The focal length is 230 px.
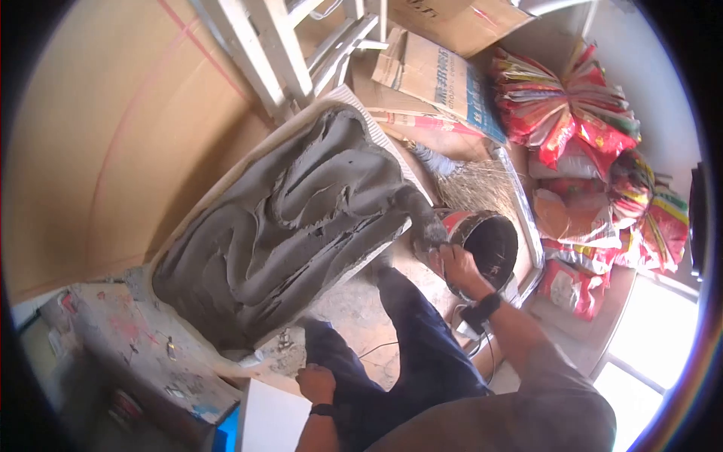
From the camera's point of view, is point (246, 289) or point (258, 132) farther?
point (258, 132)

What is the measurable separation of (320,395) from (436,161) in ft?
2.87

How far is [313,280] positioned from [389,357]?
2.685 feet

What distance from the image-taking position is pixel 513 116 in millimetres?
754

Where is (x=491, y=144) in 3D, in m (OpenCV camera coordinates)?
(0.688, -0.383, 0.968)

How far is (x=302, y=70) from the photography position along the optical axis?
41.4 cm

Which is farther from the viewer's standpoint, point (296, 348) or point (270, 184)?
point (296, 348)

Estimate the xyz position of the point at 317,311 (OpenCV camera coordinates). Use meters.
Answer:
(-0.150, 0.375, 0.914)

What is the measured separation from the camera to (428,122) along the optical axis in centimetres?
86.4

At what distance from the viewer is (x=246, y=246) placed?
1.622 feet

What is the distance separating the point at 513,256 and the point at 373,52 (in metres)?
0.95

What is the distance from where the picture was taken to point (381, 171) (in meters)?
0.54

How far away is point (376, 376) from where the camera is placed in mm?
1007

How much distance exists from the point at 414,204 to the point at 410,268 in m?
0.51

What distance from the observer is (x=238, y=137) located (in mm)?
609

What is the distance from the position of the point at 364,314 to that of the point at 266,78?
0.93 m

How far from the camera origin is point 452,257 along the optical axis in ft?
1.54

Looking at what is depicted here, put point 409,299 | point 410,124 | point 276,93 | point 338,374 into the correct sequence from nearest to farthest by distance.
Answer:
1. point 276,93
2. point 338,374
3. point 409,299
4. point 410,124

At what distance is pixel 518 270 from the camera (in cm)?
112.6

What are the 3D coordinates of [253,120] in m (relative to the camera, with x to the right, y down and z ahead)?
(-0.316, -0.322, 0.637)

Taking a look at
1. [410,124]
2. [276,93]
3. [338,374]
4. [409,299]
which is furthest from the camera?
[410,124]

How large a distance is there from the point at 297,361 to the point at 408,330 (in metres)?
0.61

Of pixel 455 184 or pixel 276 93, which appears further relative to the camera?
pixel 455 184
